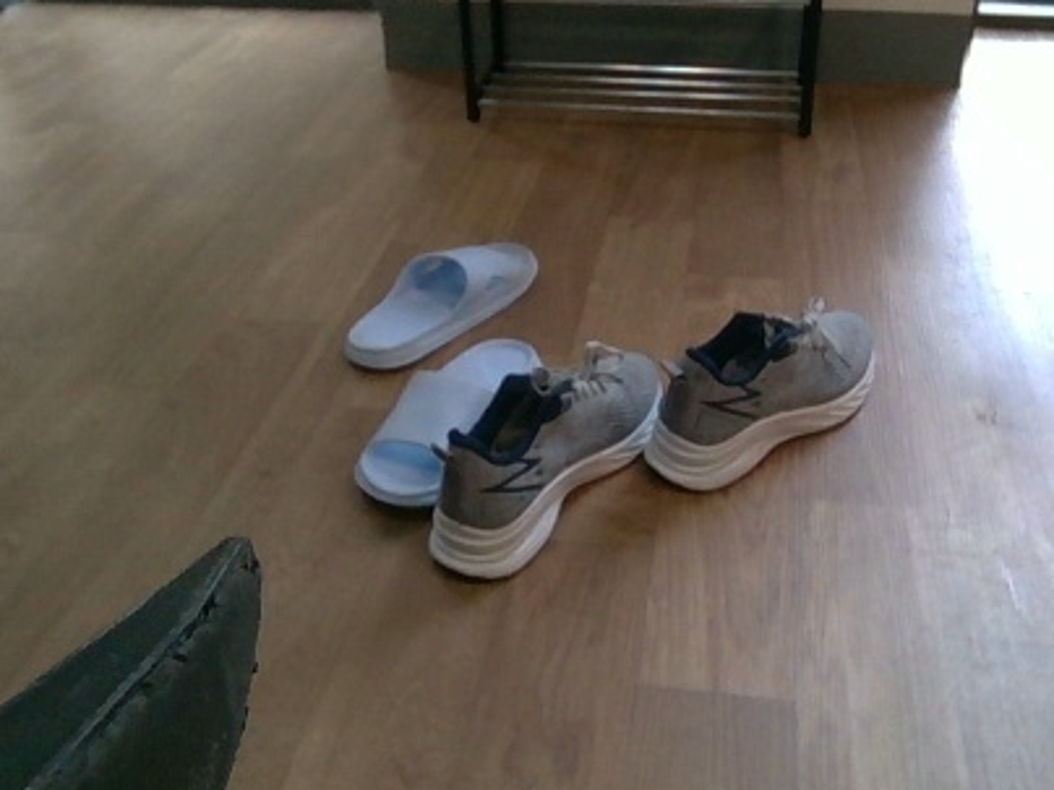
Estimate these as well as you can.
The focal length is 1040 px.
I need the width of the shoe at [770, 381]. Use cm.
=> 10.8 cm.
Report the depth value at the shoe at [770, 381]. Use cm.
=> 86.4 cm.
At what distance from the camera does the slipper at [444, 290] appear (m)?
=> 1.070 m.
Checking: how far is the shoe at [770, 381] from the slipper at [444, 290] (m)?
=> 0.376 m.
